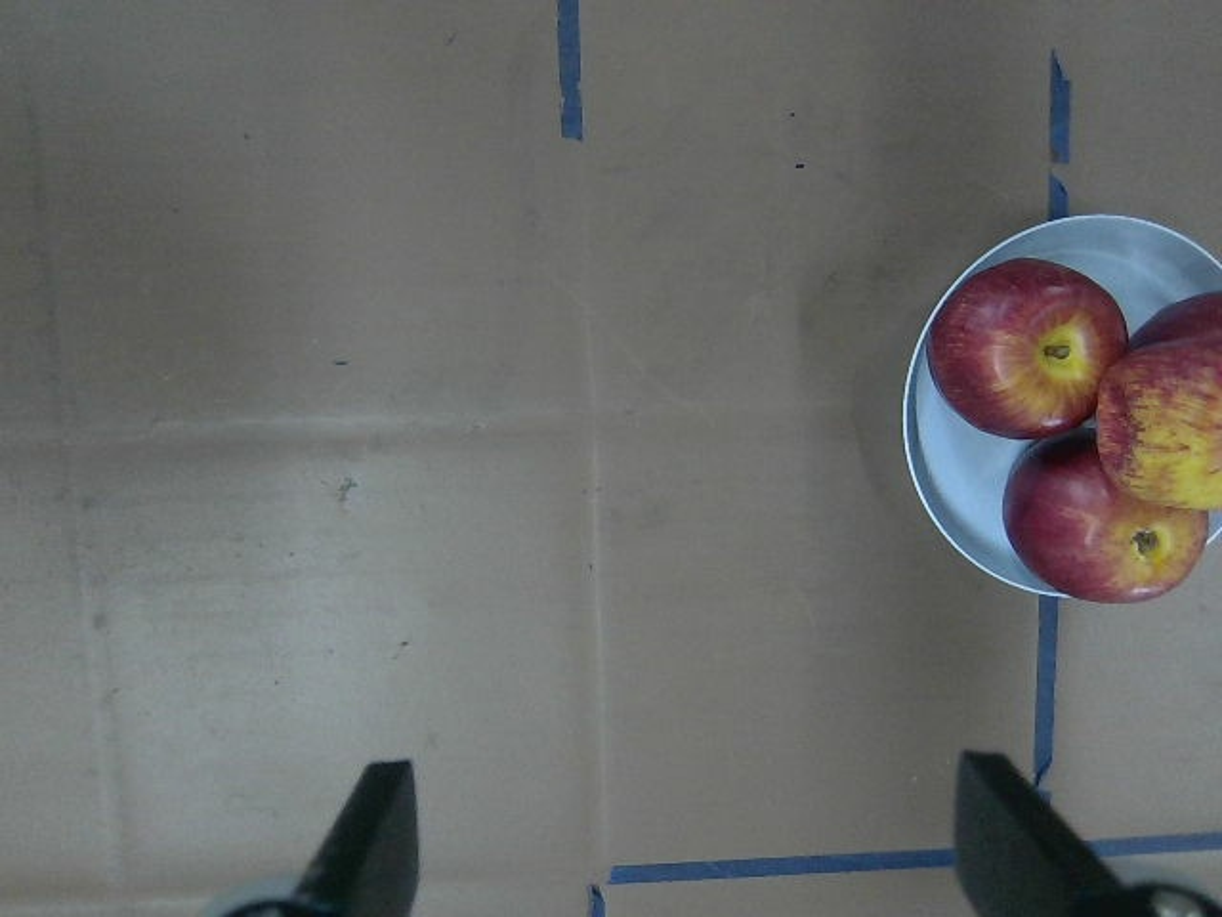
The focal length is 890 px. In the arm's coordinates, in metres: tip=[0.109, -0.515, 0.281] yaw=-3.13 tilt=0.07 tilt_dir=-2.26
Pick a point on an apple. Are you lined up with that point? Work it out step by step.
Apple: at (1028, 333)
Spot straight below the gripper: (617, 551)
Error right in the picture ~ 0.169 m
Error up in the picture ~ 0.097 m
Picture right, in the arm's axes = (cos(yaw), sin(yaw)) = (cos(-3.13), sin(-3.13)) = (-1.000, -0.012)
Picture up, in the arm's axes = (-sin(yaw), cos(yaw)) = (0.012, -1.000)
Move = error right * picture right + error up * picture up = 0.169 * (-1.000, -0.012) + 0.097 * (0.012, -1.000) = (-0.168, -0.099) m
New position = tip + move = (0.109, -0.515) + (-0.168, -0.099) = (-0.059, -0.614) m
Length of the move = sqrt((-0.168)**2 + (-0.099)**2) = 0.195 m
Lined up (within 0.02 m)? 0.195 >= 0.02, so no
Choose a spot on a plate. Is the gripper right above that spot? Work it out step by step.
Plate: at (1138, 258)
Spot straight below the gripper: (617, 551)
Error right in the picture ~ 0.254 m
Error up in the picture ~ 0.137 m
Picture right, in the arm's axes = (cos(yaw), sin(yaw)) = (cos(-3.13), sin(-3.13)) = (-1.000, -0.012)
Picture up, in the arm's axes = (-sin(yaw), cos(yaw)) = (0.012, -1.000)
Move = error right * picture right + error up * picture up = 0.254 * (-1.000, -0.012) + 0.137 * (0.012, -1.000) = (-0.252, -0.140) m
New position = tip + move = (0.109, -0.515) + (-0.252, -0.140) = (-0.143, -0.655) m
Length of the move = sqrt((-0.252)**2 + (-0.140)**2) = 0.288 m
Lined up (within 0.02 m)? 0.288 >= 0.02, so no
